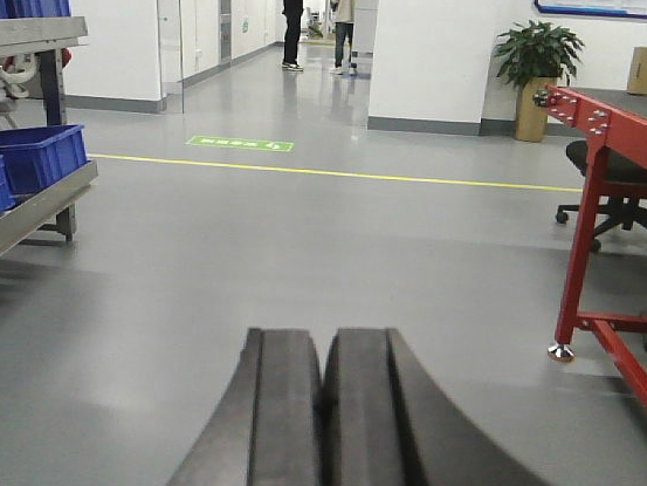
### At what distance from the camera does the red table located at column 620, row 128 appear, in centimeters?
147.7cm

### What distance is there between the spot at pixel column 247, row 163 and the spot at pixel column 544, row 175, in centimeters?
192.4cm

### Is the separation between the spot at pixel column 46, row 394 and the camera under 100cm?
no

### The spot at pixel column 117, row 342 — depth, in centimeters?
178.1cm

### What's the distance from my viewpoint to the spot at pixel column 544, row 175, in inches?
145.2in

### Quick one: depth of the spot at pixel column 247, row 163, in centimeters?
380.5cm

